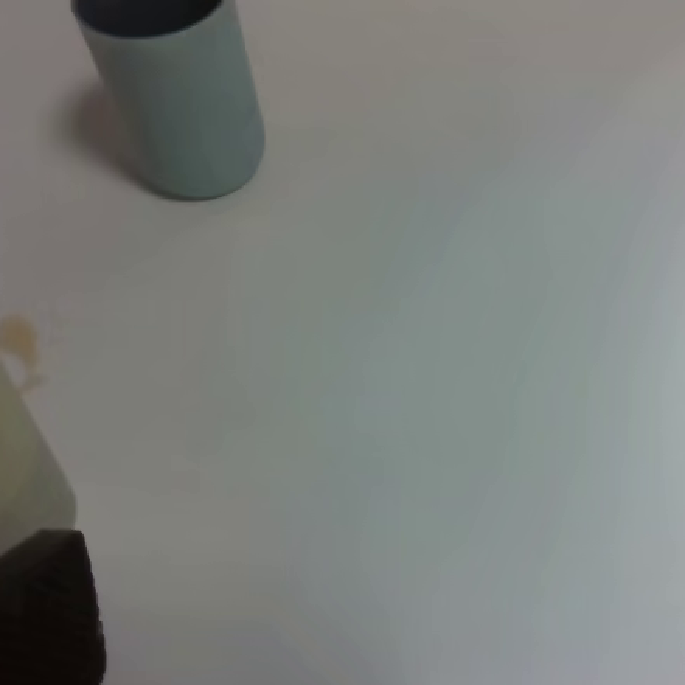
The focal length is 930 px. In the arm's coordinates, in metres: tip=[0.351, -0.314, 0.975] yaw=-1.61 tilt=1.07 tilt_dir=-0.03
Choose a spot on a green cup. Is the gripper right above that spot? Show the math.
Green cup: at (2, 451)
Going straight down, the gripper lands: below the picture
Gap right in the picture ≈ -0.154 m
Gap up in the picture ≈ 0.118 m
Picture right, in the arm's axes = (cos(yaw), sin(yaw)) = (cos(-1.61), sin(-1.61)) = (-0.039, -0.999)
Picture up, in the arm's axes = (-sin(yaw), cos(yaw)) = (0.999, -0.039)
Move = gap right · picture right + gap up · picture up = -0.154 · (-0.039, -0.999) + 0.118 · (0.999, -0.039) = (0.124, 0.149) m
New position = tip + move = (0.351, -0.314) + (0.124, 0.149) = (0.475, -0.165) m
Length of the move = √(0.124² + 0.149²) = 0.194 m
Lined up (within 0.02 m)? 0.194 ≥ 0.02, so no
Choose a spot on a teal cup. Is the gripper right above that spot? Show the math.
Teal cup: at (176, 95)
Going straight down, the gripper lands: below the picture
Gap right in the picture ≈ -0.131 m
Gap up in the picture ≈ 0.298 m
Picture right, in the arm's axes = (cos(yaw), sin(yaw)) = (cos(-1.61), sin(-1.61)) = (-0.039, -0.999)
Picture up, in the arm's axes = (-sin(yaw), cos(yaw)) = (0.999, -0.039)
Move = gap right · picture right + gap up · picture up = -0.131 · (-0.039, -0.999) + 0.298 · (0.999, -0.039) = (0.303, 0.119) m
New position = tip + move = (0.351, -0.314) + (0.303, 0.119) = (0.654, -0.195) m
Length of the move = √(0.303² + 0.119²) = 0.326 m
Lined up (within 0.02 m)? 0.326 ≥ 0.02, so no
